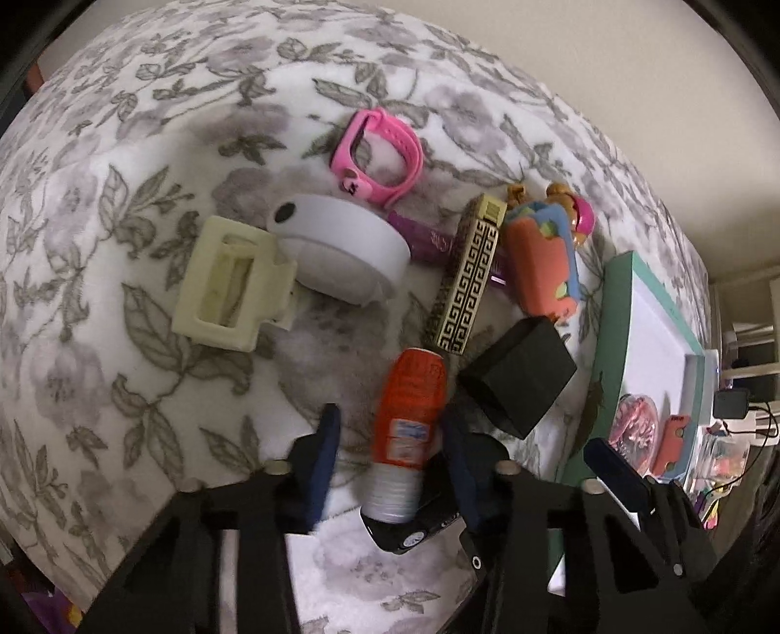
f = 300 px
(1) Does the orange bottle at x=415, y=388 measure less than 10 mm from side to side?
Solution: No
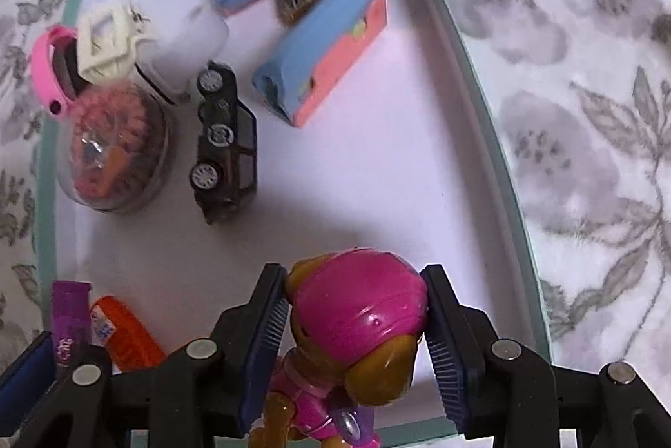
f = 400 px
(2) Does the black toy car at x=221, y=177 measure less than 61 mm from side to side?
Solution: Yes
